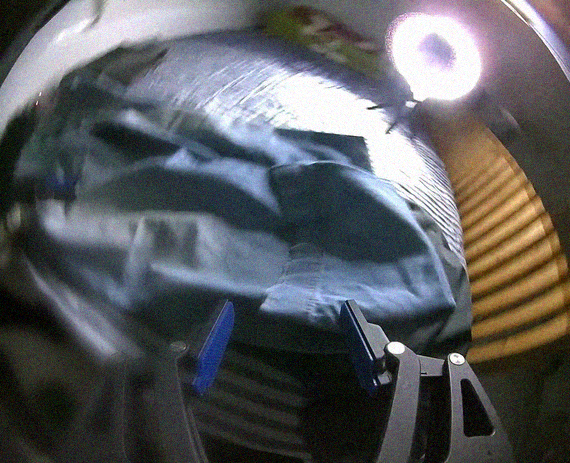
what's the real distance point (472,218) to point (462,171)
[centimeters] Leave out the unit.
20.7
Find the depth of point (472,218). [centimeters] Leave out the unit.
42.1
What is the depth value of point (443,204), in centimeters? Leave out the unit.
46.8
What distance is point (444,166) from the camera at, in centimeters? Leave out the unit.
61.6
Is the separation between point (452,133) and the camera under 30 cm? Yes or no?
No
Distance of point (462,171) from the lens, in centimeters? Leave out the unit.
51.3
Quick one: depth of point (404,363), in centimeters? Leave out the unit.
6.0
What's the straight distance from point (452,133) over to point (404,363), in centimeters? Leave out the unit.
93.9
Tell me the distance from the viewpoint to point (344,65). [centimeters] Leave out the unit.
99.5
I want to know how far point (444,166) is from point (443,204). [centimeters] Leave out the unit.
28.8
